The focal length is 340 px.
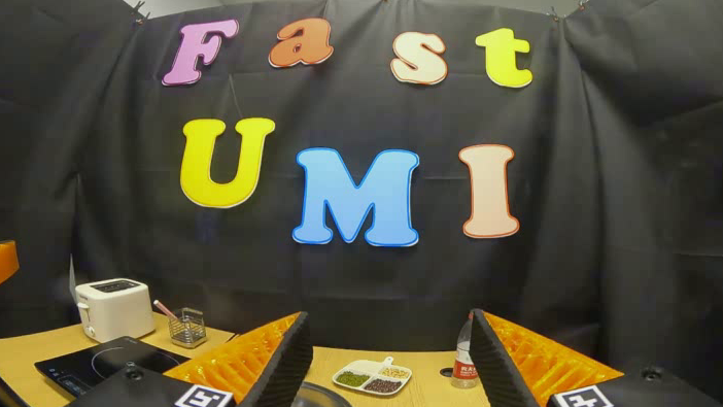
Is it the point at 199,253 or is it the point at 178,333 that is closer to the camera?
the point at 178,333

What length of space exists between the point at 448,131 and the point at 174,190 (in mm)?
918

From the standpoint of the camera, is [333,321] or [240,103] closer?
[333,321]

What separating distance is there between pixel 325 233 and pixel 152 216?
61.6cm

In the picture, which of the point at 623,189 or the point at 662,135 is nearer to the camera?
the point at 662,135

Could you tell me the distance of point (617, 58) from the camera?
2.244 feet

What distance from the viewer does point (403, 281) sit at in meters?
0.907

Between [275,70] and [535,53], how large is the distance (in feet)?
3.122

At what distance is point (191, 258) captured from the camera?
95.6 centimetres

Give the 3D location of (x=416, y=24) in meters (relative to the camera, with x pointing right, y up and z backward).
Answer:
(0.188, 0.747, -1.038)

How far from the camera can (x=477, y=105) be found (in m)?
0.962

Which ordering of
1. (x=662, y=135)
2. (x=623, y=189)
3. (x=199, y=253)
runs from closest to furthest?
(x=662, y=135) → (x=623, y=189) → (x=199, y=253)

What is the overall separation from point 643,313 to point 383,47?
47.35 inches

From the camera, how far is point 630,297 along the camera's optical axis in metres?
0.582

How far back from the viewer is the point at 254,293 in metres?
0.939

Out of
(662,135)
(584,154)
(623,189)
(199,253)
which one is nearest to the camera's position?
(662,135)

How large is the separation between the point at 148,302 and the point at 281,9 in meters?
1.273

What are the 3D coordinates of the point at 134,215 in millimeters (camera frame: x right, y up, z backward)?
(-806, -66, -973)

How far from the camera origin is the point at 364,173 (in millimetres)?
956

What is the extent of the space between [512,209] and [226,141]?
3.072ft

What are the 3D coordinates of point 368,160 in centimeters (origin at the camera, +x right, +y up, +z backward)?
(1.9, 14.4, -96.2)

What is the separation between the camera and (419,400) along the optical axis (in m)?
0.580

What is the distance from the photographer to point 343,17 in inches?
42.12
